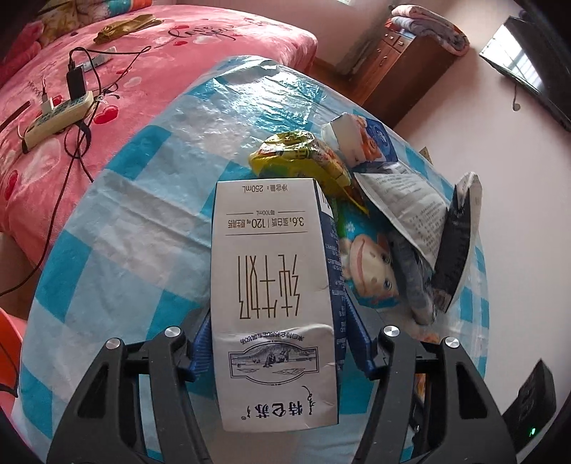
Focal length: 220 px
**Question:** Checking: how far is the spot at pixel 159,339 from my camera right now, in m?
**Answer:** ~0.067 metres

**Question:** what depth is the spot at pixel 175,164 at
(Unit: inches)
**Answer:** ~5.8 inches

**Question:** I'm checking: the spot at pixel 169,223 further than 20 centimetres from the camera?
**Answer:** No

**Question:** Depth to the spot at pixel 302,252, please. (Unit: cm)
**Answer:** ~9.9 centimetres

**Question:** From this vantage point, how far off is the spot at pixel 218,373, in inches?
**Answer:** ~3.0 inches

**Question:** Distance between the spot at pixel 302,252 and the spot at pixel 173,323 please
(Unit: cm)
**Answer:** ~8.6 centimetres

